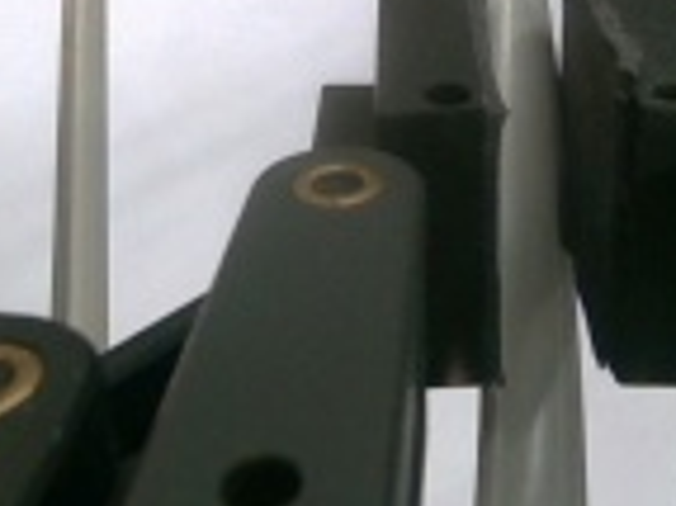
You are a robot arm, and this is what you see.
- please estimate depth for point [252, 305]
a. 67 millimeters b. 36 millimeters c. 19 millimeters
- a.
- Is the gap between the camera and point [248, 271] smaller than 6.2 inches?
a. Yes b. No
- a.
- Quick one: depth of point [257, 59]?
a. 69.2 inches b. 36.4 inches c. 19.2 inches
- c.
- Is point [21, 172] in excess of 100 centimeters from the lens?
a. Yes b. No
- b.
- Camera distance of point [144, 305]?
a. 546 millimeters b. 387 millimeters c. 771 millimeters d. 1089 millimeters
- b.
